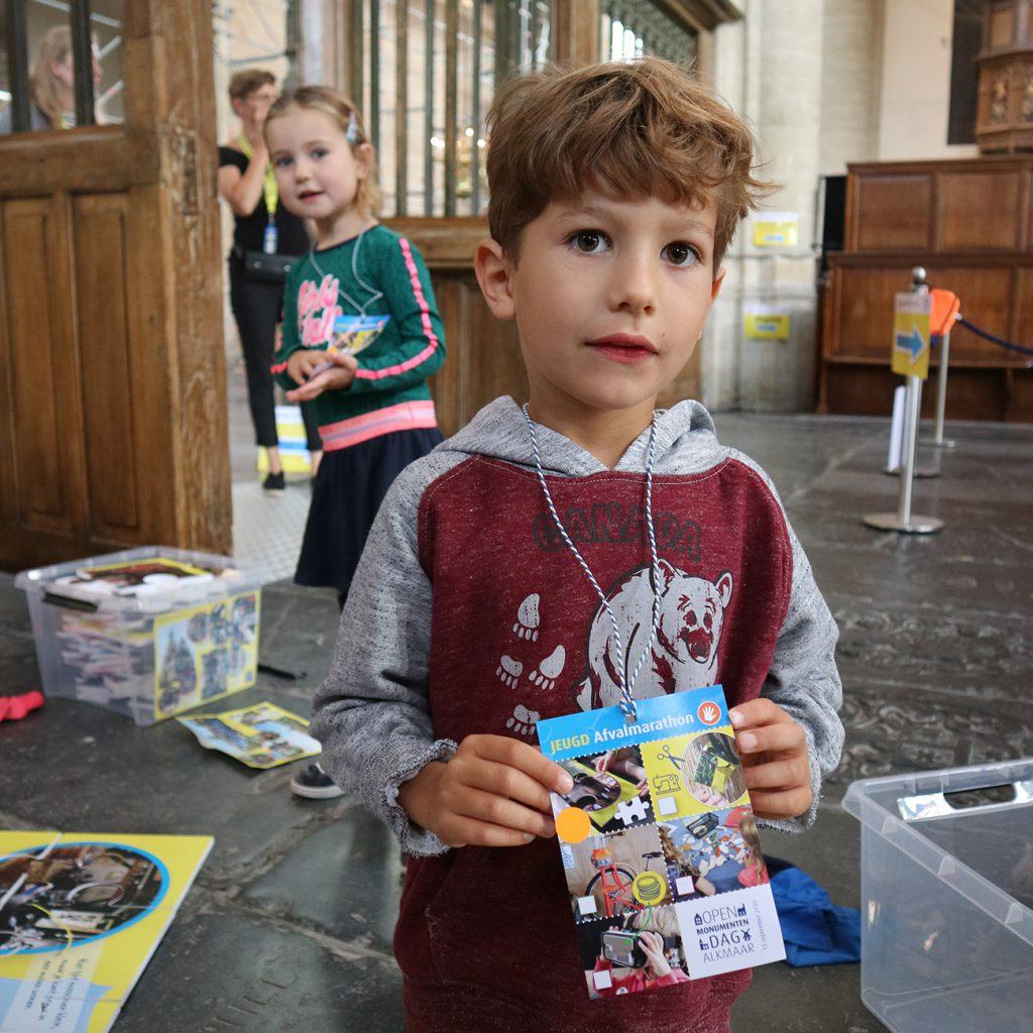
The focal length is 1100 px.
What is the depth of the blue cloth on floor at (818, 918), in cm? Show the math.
Edge pixels: (784, 860), (806, 967)
Actual size ≈ 16.3 cm
Apparent size = sqrt((806 - 784)^2 + (967 - 860)^2) = 109 px
Distance from the camera = focal length * actual size / apparent size = 1100 * 16.3 / 109 = 164.5 cm
